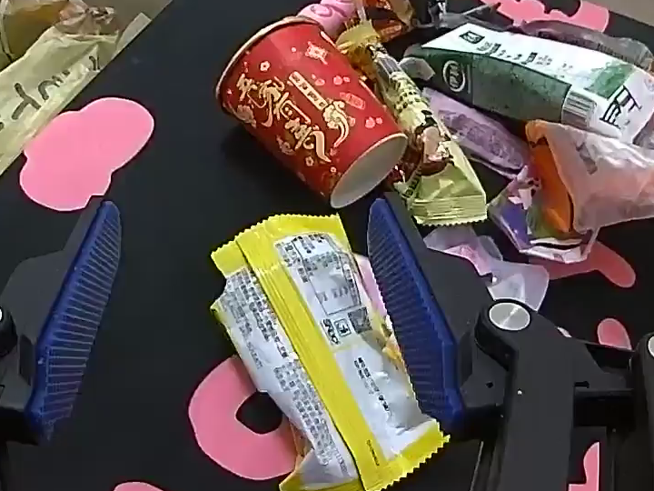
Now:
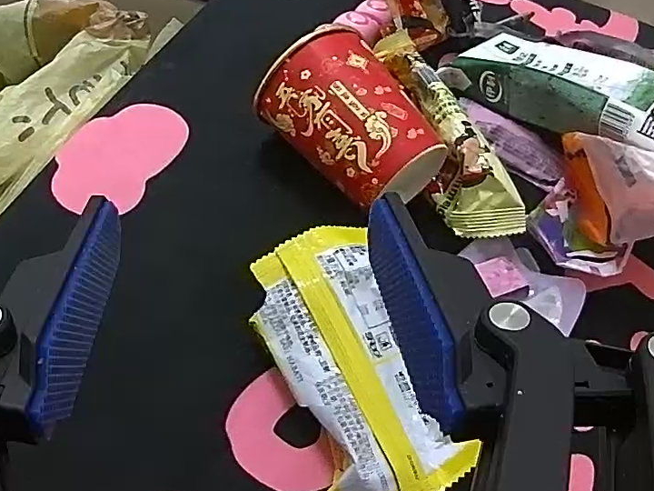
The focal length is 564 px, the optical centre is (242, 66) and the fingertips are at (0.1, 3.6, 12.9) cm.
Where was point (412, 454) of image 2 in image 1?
[372, 440]
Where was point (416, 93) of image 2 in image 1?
[378, 83]
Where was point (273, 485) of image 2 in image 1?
[236, 470]
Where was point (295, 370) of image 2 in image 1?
[255, 357]
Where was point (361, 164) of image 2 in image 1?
[320, 153]
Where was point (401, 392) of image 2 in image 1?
[360, 379]
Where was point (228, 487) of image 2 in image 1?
[192, 473]
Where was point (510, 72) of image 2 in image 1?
[472, 61]
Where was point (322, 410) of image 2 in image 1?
[282, 396]
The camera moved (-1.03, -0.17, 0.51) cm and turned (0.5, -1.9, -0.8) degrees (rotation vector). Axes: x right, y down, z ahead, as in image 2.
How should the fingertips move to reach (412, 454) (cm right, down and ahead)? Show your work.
Match in image 1: (372, 440)
Lens distortion: too large to triangulate
Depth ≈ 16.3 cm
Right of the camera ≈ 6.2 cm
Down from the camera ≈ 14.1 cm
Offset = (right, down, depth) − fingertips = (6.2, 14.1, 16.3) − (0.1, 3.6, 12.9) = (6.1, 10.5, 3.4) cm
Between the fingers? no
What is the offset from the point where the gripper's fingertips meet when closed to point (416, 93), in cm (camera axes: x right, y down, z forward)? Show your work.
Match in image 1: (378, 83)
Lens distortion: too large to triangulate
Depth ≈ 30.6 cm
Right of the camera ≈ 9.8 cm
Down from the camera ≈ 1.5 cm
Offset = (right, down, depth) − fingertips = (9.8, 1.5, 30.6) − (0.1, 3.6, 12.9) = (9.7, -2.1, 17.7) cm
Between the fingers? no
